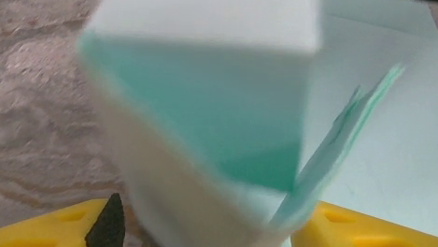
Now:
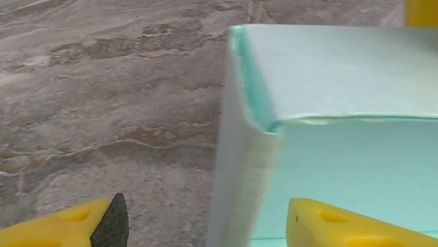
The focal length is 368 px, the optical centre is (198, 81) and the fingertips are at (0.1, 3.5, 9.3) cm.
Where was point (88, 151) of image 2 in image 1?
[53, 25]
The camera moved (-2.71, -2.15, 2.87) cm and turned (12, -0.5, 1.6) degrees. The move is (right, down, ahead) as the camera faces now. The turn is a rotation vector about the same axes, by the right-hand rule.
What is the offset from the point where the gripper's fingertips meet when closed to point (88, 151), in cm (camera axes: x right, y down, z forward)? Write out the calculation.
Match in image 1: (53, 25)
Lens distortion: small
Without the rotation = (53, 25) rotated by (-12, 0.5, -1.6) degrees = (58, 107)
Shift in y = 107 − 151 = -44 px
Pixels from centre = 107 − 81 = 26 px
Depth = (focal length × move down − pixels from centre × move ahead) ÷ shift = (368 × (-2.15) − 26 × 2.87) ÷ (-44) = (-791.2 − 74.62) ÷ (-44) = -865.82 ÷ (-44) = 19.7 cm
Right of the camera = (x − centre x) × depth ÷ focal length = (88 − 198) × 19.7 ÷ 368 = -5.9 cm
Down from the camera = (y − centre y) × depth ÷ focal length = (151 − 81) × 19.7 ÷ 368 = 3.7 cm
Offset = (right, down, depth) − fingertips = (-5.9, 3.7, 19.7) − (0.1, 3.5, 9.3) = (-6.0, 0.2, 10.4) cm
Between the fingers? no
